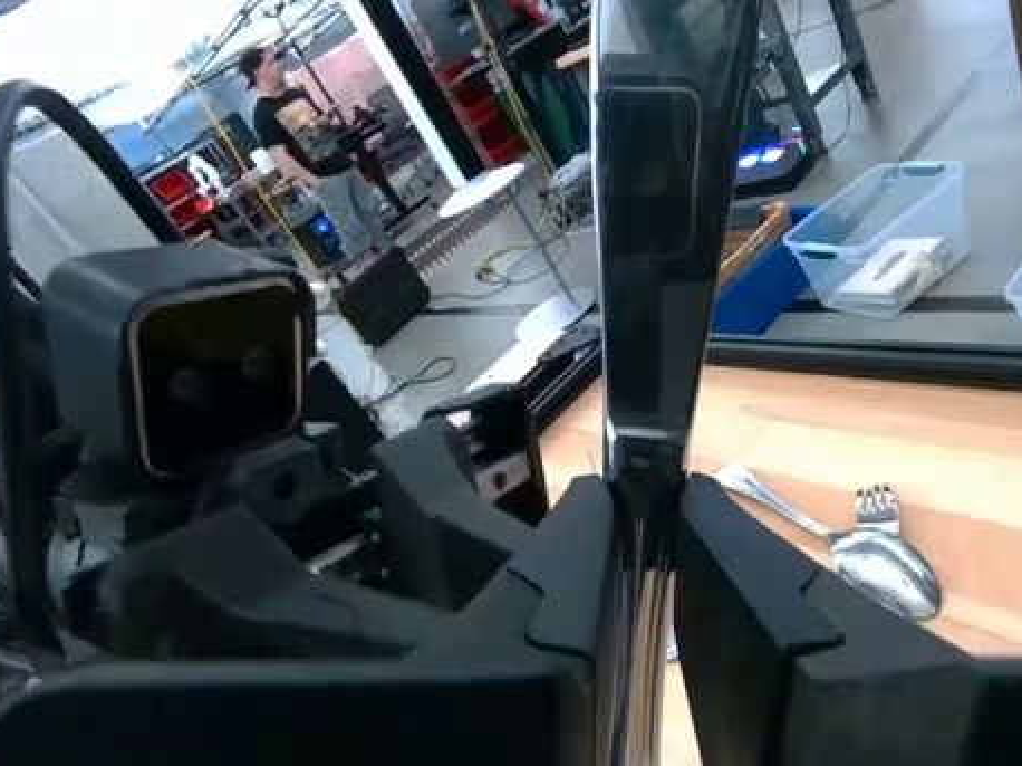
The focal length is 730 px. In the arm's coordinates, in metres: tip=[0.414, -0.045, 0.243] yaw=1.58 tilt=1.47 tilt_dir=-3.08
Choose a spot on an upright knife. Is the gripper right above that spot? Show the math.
Upright knife: at (650, 231)
Where the gripper would land: (642, 510)
Offset right in the picture ≈ 0.021 m
Offset up in the picture ≈ 0.001 m
Picture right, in the arm's axes = (cos(yaw), sin(yaw)) = (cos(1.58), sin(1.58)) = (-0.009, 1.000)
Picture up, in the arm's axes = (-sin(yaw), cos(yaw)) = (-1.000, -0.009)
Move = offset right × picture right + offset up × picture up = 0.021 × (-0.009, 1.000) + 0.001 × (-1.000, -0.009) = (-0.001, 0.021) m
Goal = tip + move = (0.414, -0.045) + (-0.001, 0.021) = (0.413, -0.024) m
Length of the move = √((-0.001)² + 0.021²) = 0.021 m
Lined up (within 0.02 m)? 0.021 ≥ 0.02, so no
